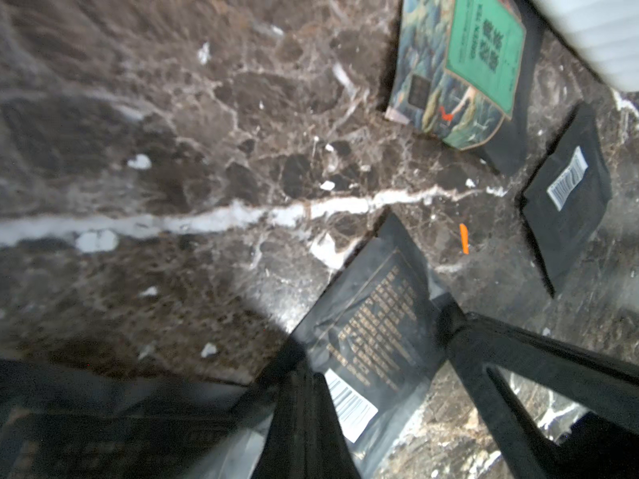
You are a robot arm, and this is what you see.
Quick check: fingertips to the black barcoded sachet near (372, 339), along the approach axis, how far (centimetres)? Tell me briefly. About 1.6 cm.
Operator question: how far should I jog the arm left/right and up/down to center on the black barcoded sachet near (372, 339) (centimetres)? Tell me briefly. Move 2.5 cm right and 0.4 cm up to align with the black barcoded sachet near (372, 339).
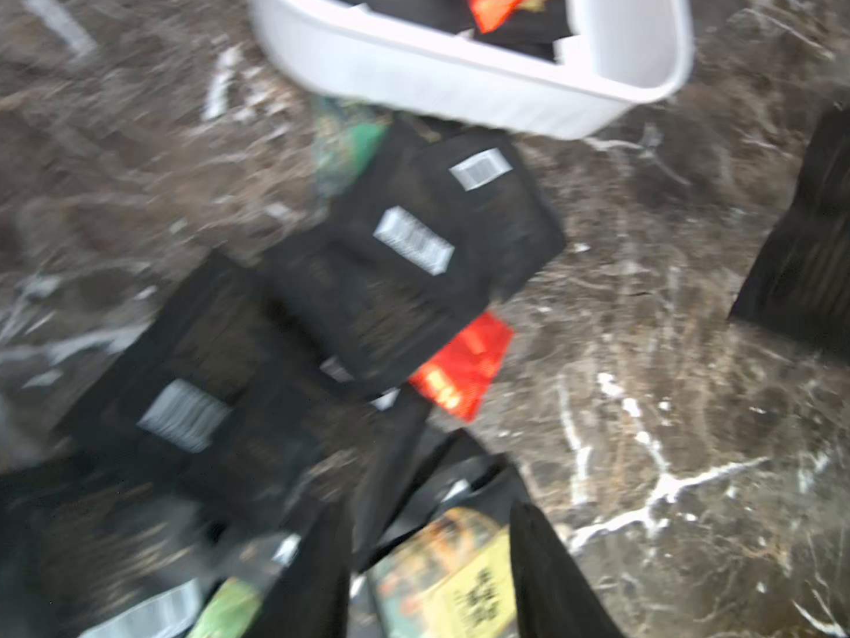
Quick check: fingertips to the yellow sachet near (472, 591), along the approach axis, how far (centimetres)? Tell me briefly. About 4.0 cm.
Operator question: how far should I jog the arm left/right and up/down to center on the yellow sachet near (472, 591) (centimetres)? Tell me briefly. Move 1.4 cm right and 10.2 cm down to align with the yellow sachet near (472, 591).
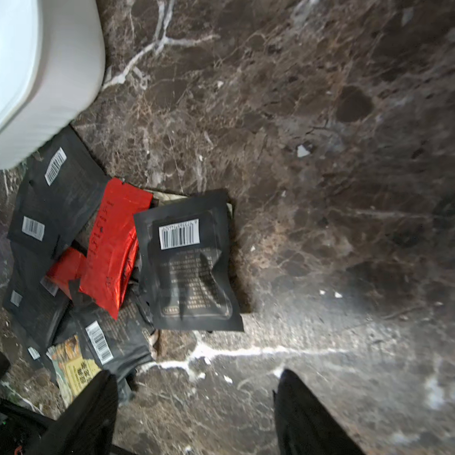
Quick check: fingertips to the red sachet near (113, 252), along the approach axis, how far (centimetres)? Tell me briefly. About 12.3 cm.
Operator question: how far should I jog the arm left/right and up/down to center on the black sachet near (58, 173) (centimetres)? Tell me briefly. Move 13.5 cm left and 2.4 cm up to align with the black sachet near (58, 173).
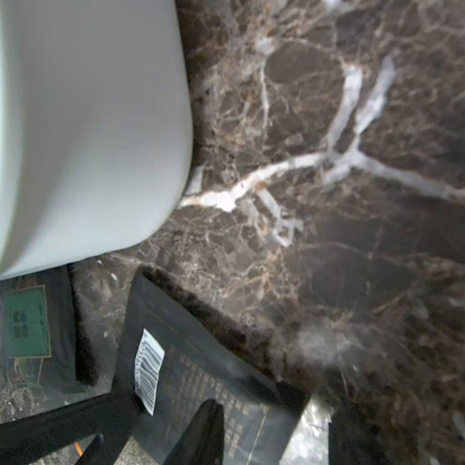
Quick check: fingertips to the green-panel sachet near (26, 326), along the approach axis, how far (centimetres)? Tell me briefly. About 7.0 cm.
